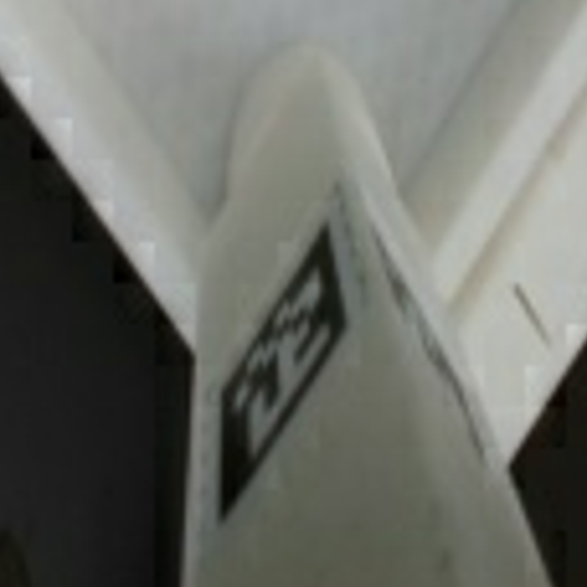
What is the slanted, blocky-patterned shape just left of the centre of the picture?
A printed marker tag
From this vantage point, how far off is the spot at (321, 399)? Measure in inches. Round it. Use a full sentence.
The spot at (321, 399) has a depth from the camera of 4 inches.
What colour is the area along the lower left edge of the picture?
The area along the lower left edge is black.
Is point (260, 43) less than 17 inches away from where the picture was taken? Yes or no?
Yes
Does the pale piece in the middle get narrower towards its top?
Yes, the pale piece in the middle narrows towards a rounded top.
